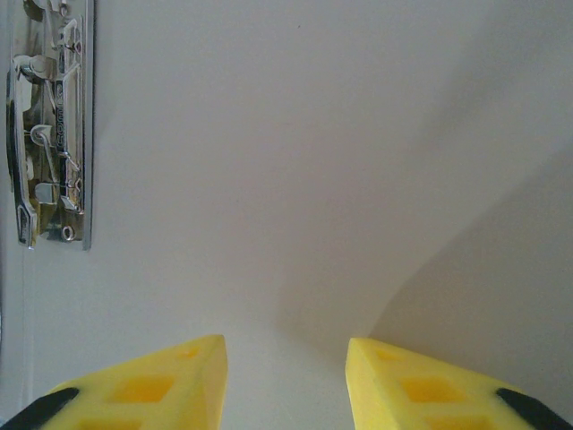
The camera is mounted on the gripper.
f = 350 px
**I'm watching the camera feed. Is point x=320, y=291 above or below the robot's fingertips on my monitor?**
above

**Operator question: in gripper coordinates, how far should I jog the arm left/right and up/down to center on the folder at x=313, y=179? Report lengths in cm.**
right: 0.6 cm, up: 4.2 cm

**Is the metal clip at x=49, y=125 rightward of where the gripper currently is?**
no

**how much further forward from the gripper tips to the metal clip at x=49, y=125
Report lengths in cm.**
approx. 6.2 cm

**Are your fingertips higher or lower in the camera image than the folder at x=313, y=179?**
lower

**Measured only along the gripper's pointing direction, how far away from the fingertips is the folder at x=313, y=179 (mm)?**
approx. 20 mm

